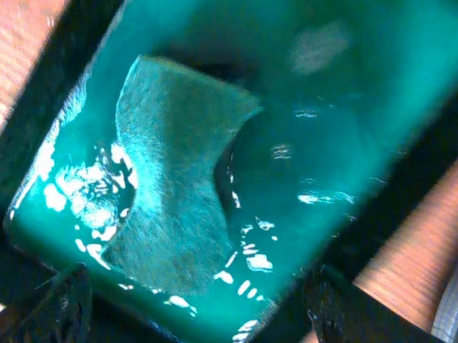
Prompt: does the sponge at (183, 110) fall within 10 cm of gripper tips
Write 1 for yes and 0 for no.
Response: 1

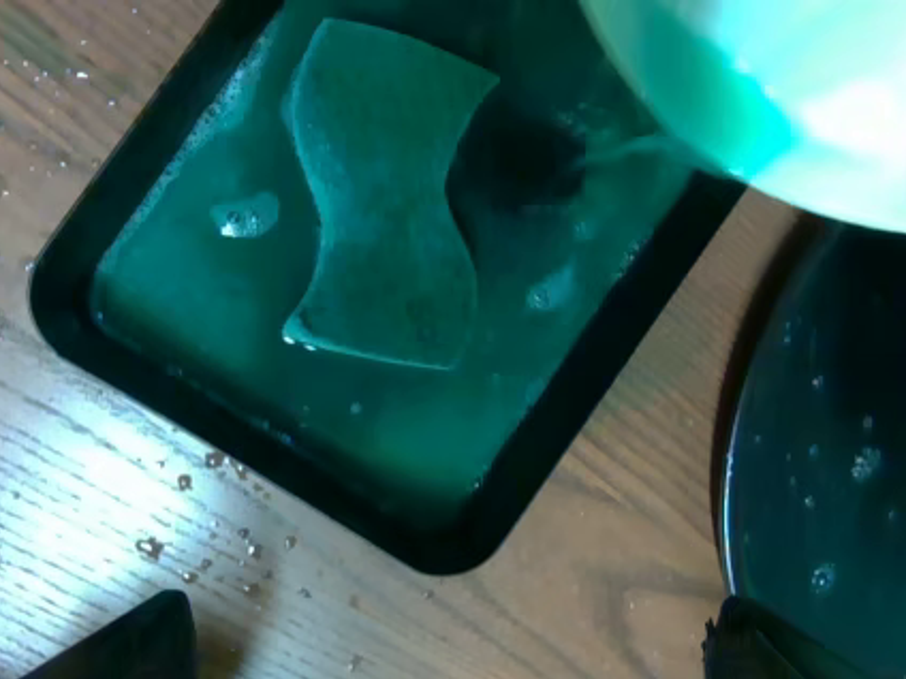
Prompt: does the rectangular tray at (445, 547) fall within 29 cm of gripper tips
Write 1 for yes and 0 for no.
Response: 1

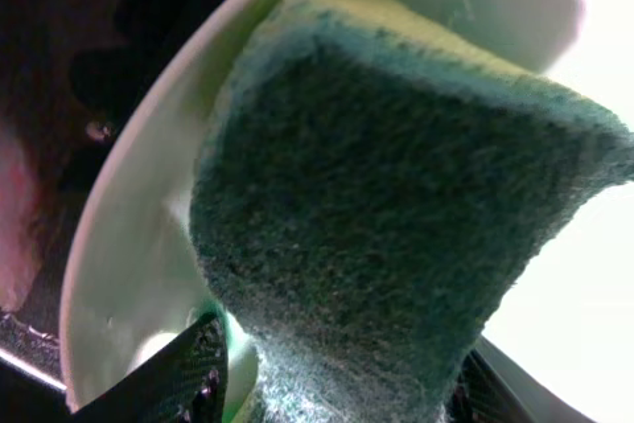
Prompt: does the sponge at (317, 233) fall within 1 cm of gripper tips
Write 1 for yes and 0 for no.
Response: 0

